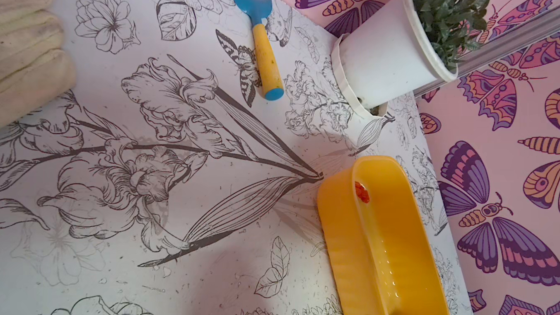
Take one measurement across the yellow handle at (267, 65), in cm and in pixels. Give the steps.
True span ~ 10.5 cm
Endpoints: (259, 24), (275, 99)
Apparent span = sqrt((275 - 259)**2 + (99 - 24)**2) = 77 px
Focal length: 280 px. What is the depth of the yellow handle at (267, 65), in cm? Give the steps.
Depth = focal length * true span / apparent span = 280 * 10.5 / 77 = 38.2 cm
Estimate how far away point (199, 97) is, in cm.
30.1
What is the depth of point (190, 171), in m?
0.270
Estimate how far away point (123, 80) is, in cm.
25.2
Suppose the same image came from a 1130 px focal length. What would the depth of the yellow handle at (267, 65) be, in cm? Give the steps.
Depth = focal length * true span / apparent span = 1130 * 10.5 / 77 = 154.1 cm
